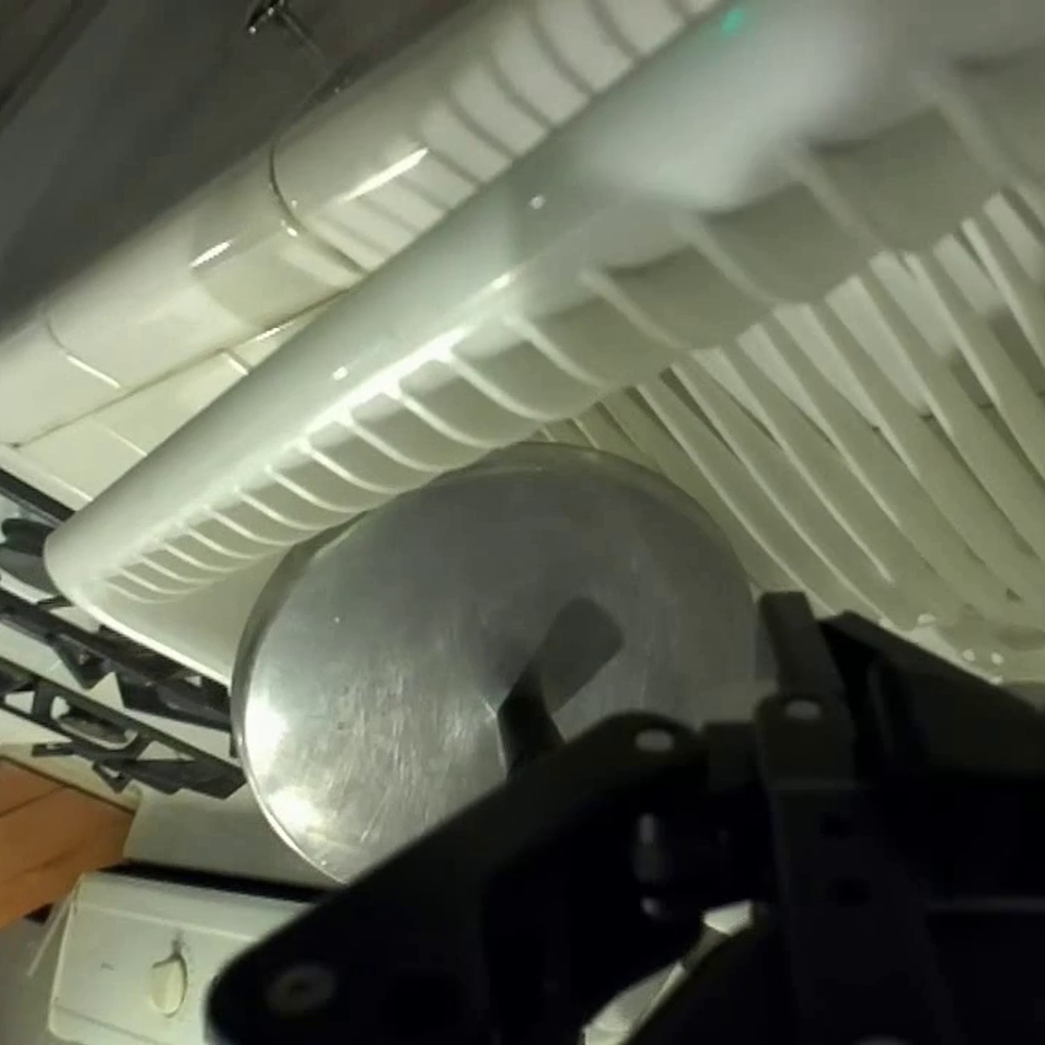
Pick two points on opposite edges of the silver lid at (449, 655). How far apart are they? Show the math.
True size ~ 15.0 cm
Edges: (236, 744), (726, 541)
Apparent size = sqrt((726 - 236)**2 + (744 - 541)**2) = 530 px
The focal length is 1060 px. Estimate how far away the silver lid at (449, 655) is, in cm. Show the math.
Depth = focal length * true size / apparent size = 1060 * 15.0 / 530 = 30.0 cm
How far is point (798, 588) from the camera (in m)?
0.34
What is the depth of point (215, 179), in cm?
32.3
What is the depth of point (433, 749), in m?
0.31
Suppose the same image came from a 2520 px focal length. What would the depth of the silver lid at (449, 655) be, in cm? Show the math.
Depth = focal length * true size / apparent size = 2520 * 15.0 / 530 = 71.3 cm
